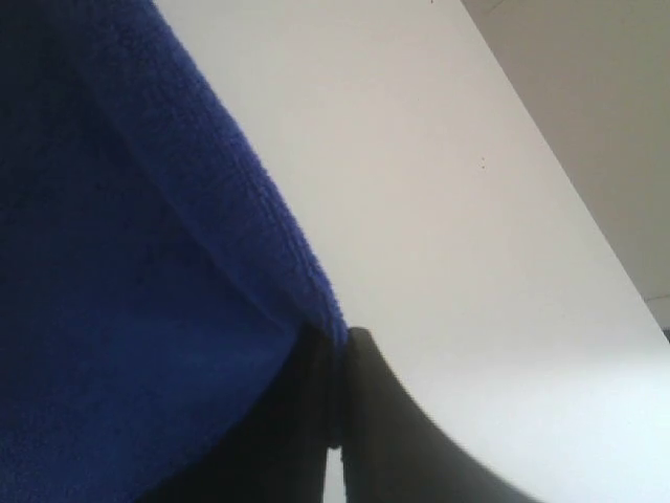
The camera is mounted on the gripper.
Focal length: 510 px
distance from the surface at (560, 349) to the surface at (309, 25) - 244 mm.
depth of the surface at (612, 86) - 373 mm.
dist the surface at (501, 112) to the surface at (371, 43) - 123 mm.
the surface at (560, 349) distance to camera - 322 mm.
